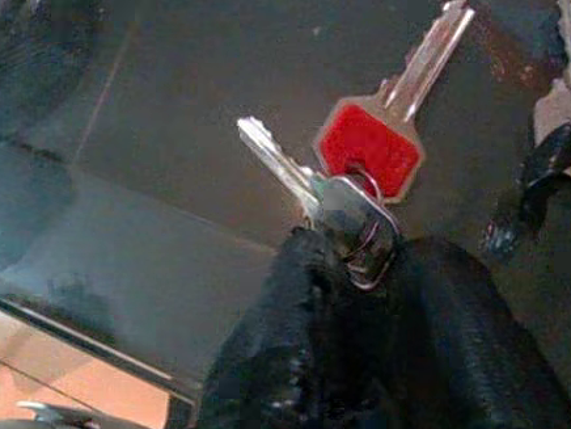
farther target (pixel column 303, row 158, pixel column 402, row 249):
Pixel column 303, row 158
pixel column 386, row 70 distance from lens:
12.2 cm
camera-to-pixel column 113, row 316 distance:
12.2 cm
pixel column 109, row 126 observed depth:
13.4 cm
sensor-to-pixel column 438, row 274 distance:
7.7 cm
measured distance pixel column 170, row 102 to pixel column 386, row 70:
5.3 cm
